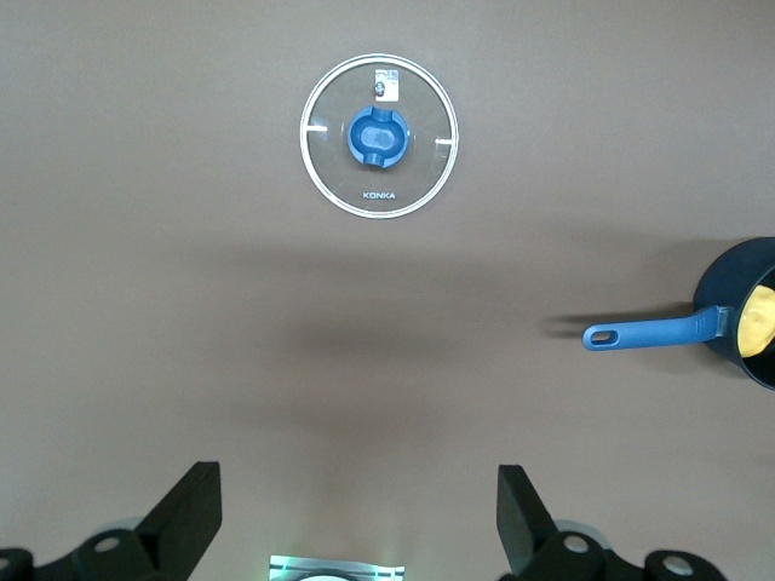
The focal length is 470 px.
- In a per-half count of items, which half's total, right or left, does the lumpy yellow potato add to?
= right
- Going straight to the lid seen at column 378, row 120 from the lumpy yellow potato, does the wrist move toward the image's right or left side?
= left
